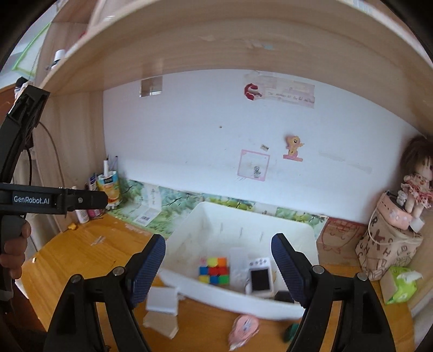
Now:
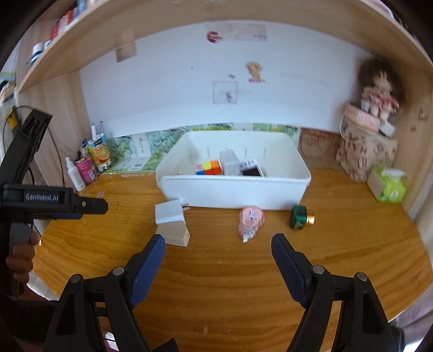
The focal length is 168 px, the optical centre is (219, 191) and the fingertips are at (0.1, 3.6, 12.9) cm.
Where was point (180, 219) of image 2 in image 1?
[173, 312]
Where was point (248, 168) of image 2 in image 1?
[258, 268]
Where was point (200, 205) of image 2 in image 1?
[196, 298]
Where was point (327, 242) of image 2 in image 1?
out of view
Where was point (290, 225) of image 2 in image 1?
[283, 338]
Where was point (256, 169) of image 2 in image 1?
[266, 270]
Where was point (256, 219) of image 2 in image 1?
[249, 331]
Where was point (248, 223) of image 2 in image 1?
[239, 334]
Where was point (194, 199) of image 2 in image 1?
[191, 292]
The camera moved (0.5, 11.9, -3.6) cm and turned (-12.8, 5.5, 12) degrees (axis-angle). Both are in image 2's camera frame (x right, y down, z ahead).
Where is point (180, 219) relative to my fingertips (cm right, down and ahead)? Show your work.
Match in image 1: (173, 312)
Lens distortion: too large to triangulate
Depth by eye: about 29.4 cm
Right of the camera: about -6.9 cm
Down from the camera: about 5.1 cm
From the fingertips = (right, down, depth) - fingertips = (-6.9, 5.1, 29.4) - (0.1, 3.6, 12.9) = (-7.0, 1.5, 16.5) cm
Is that point where the fingertips would close? no
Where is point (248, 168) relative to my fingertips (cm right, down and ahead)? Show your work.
Match in image 1: (258, 268)
Lens distortion: too large to triangulate
Depth by eye: about 36.9 cm
Right of the camera: about 6.6 cm
Down from the camera: about -5.3 cm
From the fingertips = (right, down, depth) - fingertips = (6.6, -5.3, 36.9) - (0.1, 3.6, 12.9) = (6.5, -8.9, 24.0) cm
Is that point where the fingertips would close? no
